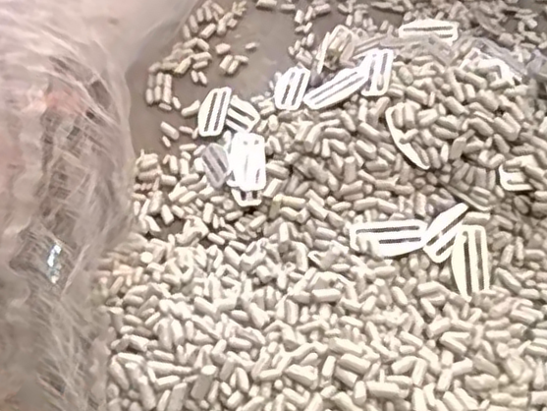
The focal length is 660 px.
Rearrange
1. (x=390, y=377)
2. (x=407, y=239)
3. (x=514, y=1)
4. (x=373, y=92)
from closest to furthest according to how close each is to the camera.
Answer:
(x=390, y=377) → (x=407, y=239) → (x=373, y=92) → (x=514, y=1)

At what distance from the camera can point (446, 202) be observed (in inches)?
20.87

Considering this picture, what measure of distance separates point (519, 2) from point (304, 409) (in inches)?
21.10

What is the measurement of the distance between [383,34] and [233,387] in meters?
0.436

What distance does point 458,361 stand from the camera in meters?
0.463

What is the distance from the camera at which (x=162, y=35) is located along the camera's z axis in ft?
2.319

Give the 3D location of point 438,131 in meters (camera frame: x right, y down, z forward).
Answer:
(0.134, -0.060, 0.528)

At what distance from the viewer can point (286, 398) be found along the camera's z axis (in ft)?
1.370

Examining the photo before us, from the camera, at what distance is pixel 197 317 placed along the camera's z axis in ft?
1.544

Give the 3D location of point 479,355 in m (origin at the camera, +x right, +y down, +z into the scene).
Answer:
(0.148, 0.108, 0.467)

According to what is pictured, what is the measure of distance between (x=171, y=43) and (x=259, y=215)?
0.791 feet

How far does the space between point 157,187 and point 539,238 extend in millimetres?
330

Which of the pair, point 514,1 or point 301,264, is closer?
point 301,264

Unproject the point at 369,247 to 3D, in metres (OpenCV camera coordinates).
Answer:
(0.075, 0.033, 0.511)

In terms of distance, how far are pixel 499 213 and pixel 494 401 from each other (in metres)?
0.158

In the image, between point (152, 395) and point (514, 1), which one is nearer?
point (152, 395)

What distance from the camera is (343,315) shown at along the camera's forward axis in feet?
1.548

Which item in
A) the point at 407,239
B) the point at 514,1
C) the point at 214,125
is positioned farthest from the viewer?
the point at 514,1

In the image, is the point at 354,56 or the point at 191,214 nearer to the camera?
the point at 191,214

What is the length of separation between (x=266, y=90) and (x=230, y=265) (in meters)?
0.201

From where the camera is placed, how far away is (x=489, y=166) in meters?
0.520

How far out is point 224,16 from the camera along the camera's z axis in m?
0.717

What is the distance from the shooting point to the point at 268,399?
418 mm
